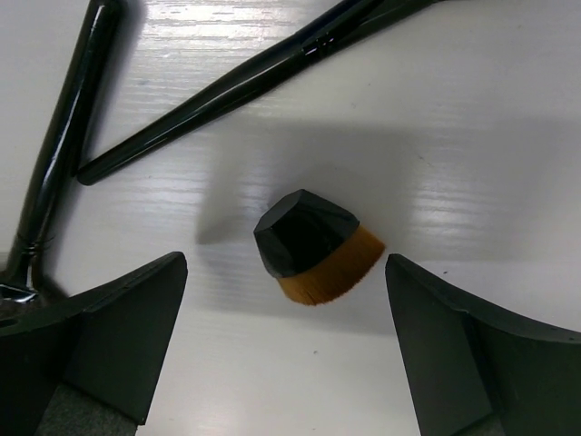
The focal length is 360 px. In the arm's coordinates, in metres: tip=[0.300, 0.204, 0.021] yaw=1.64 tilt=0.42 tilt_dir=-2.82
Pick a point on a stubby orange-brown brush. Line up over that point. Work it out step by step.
Stubby orange-brown brush: pixel (315, 247)
Spot straight below the gripper: (284, 261)
Offset right in the picture ≈ 0.013 m
Offset up in the picture ≈ 0.016 m
Picture right, in the arm's axes = (cos(yaw), sin(yaw)) = (cos(1.64), sin(1.64)) = (-0.069, 0.998)
Picture up, in the arm's axes = (-sin(yaw), cos(yaw)) = (-0.998, -0.069)
Move = offset right × picture right + offset up × picture up = 0.013 × (-0.069, 0.998) + 0.016 × (-0.998, -0.069) = (-0.017, 0.012) m
New position = tip + move = (0.300, 0.204) + (-0.017, 0.012) = (0.283, 0.216) m
Length of the move = √((-0.017)² + 0.012²) = 0.021 m
Lined up to begin with (within 0.02 m)? 0.021 ≥ 0.02, so no
